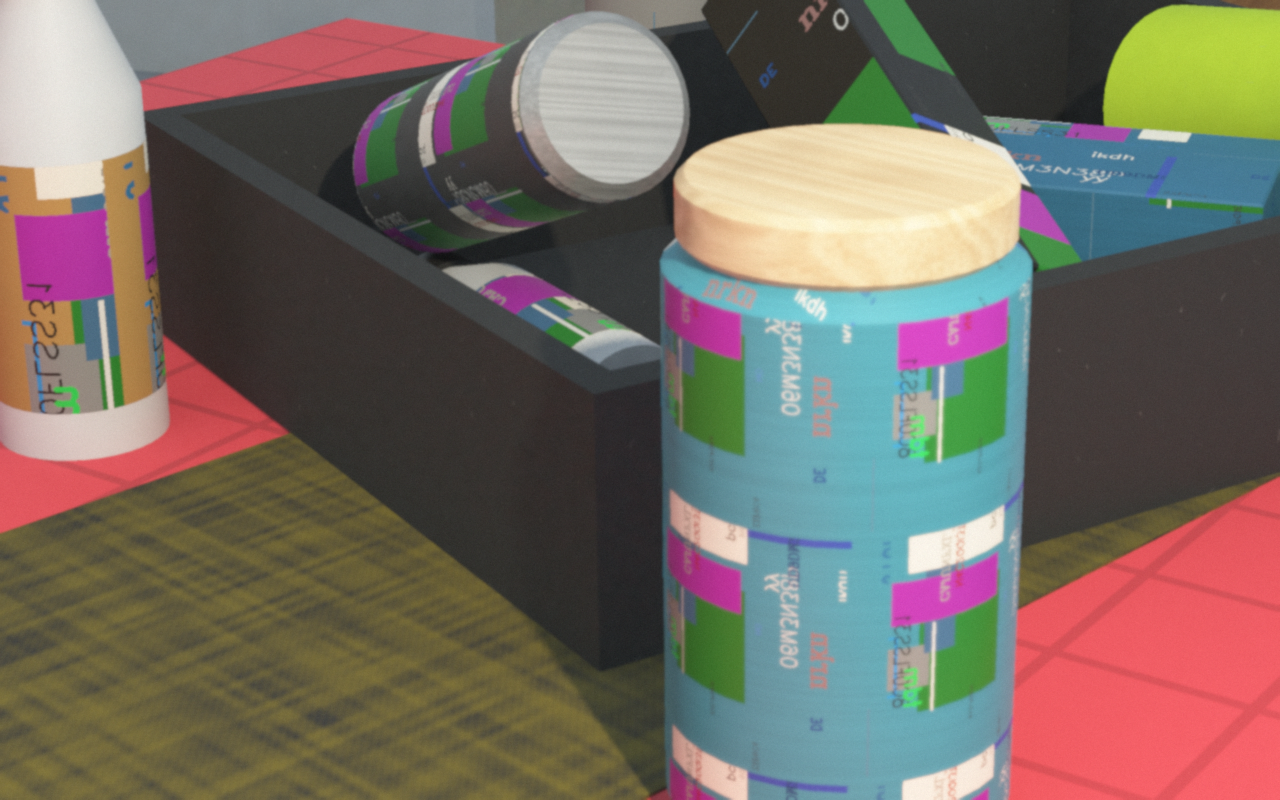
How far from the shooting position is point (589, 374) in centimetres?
65.1

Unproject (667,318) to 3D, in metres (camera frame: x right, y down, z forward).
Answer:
(0.006, -0.017, 0.552)

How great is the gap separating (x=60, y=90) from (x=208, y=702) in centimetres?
20.4

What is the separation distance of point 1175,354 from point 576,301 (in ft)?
0.581

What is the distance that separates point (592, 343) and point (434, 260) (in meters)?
0.105

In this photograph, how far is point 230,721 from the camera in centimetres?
64.6

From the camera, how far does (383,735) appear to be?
2.094ft

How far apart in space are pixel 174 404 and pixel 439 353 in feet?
0.530

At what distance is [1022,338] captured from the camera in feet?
1.797

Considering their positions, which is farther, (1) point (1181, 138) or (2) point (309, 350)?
(1) point (1181, 138)

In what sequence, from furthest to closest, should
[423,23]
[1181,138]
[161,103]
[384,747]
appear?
[423,23] > [161,103] > [1181,138] > [384,747]

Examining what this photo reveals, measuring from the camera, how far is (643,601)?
0.667 meters

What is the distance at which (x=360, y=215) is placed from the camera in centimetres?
92.1

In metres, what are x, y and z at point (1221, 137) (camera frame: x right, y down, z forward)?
(0.188, -0.085, 0.860)

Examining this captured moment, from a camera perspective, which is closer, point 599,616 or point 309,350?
point 599,616

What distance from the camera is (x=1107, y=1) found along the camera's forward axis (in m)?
1.040

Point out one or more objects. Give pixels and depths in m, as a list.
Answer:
- jar (842, 466): 0.534 m

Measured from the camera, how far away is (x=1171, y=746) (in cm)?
63.0
